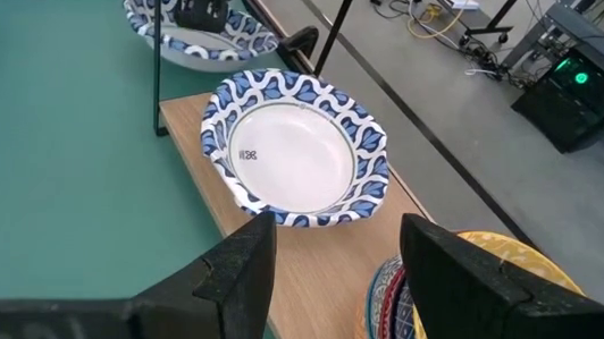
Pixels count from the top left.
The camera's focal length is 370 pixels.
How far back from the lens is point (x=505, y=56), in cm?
283.6 cm
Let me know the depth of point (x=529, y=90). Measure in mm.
2426 mm
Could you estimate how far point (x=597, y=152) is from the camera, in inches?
98.6 in
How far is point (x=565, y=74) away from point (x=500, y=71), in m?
0.482 m
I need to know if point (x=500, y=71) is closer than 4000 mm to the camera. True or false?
True
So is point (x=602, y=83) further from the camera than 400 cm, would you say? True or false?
False
